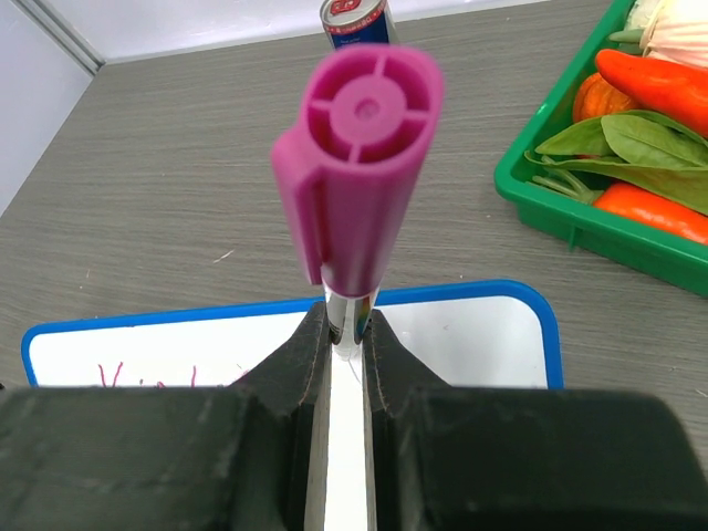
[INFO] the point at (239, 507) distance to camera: 1.6 inches
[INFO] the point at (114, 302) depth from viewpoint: 18.0 inches
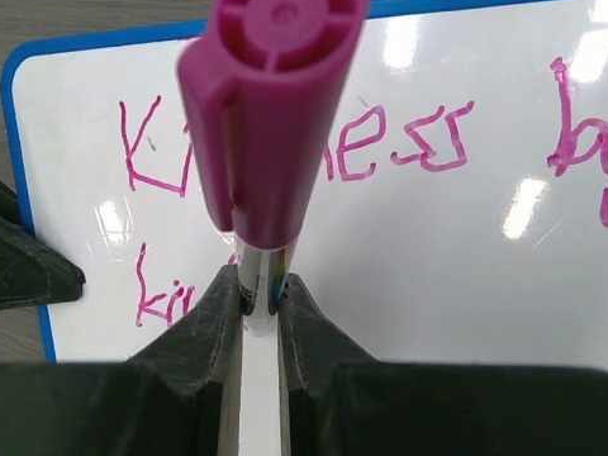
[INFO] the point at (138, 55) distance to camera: 7.0 inches
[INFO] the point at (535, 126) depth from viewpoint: 6.0 inches
